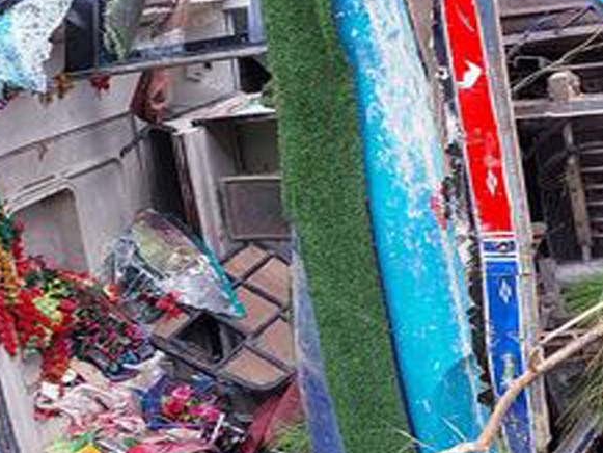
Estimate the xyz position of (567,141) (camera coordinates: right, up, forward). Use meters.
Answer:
(1.07, 0.34, 4.97)

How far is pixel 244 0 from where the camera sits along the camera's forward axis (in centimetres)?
795

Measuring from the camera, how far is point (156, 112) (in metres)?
7.75

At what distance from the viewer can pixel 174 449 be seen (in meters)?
4.91

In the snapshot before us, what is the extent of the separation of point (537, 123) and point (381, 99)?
798 millimetres

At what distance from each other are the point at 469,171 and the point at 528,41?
119cm

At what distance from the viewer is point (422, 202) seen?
14.4 ft

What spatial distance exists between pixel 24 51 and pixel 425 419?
7.04 feet

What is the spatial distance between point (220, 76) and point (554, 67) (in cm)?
399

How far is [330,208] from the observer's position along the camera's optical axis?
14.9ft

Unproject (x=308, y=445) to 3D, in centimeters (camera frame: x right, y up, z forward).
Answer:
(3, -103, 574)

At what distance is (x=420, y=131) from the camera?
4343 mm

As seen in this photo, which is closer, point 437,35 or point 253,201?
point 437,35

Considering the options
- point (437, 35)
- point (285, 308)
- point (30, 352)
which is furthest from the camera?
point (285, 308)

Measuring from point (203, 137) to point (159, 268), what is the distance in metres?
0.90

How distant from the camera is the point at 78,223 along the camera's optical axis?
7002 millimetres

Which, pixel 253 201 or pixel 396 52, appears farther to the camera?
pixel 253 201

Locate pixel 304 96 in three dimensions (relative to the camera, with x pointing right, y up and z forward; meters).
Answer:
(0.01, 0.48, 4.53)

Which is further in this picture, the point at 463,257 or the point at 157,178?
the point at 157,178

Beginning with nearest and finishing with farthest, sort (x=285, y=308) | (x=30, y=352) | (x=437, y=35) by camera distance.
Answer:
1. (x=437, y=35)
2. (x=30, y=352)
3. (x=285, y=308)

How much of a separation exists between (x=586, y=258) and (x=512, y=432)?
1095 mm

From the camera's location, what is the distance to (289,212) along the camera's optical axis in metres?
4.70

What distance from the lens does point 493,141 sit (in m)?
4.21
